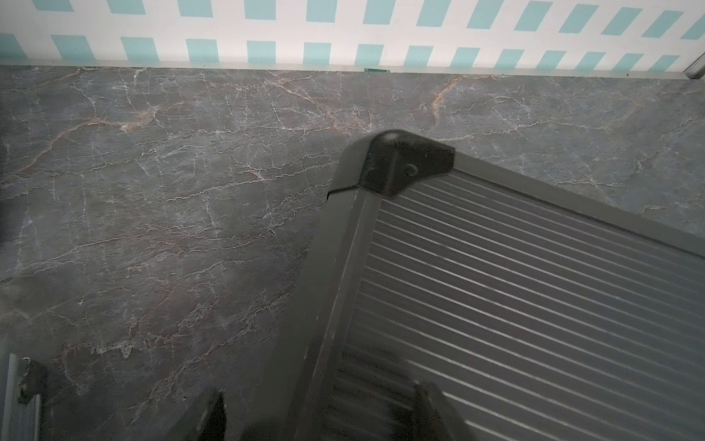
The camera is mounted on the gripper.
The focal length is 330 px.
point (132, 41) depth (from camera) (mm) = 297
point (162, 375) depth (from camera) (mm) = 168
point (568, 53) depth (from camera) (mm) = 448
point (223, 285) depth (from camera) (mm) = 201
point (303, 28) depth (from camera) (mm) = 334
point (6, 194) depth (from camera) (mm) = 195
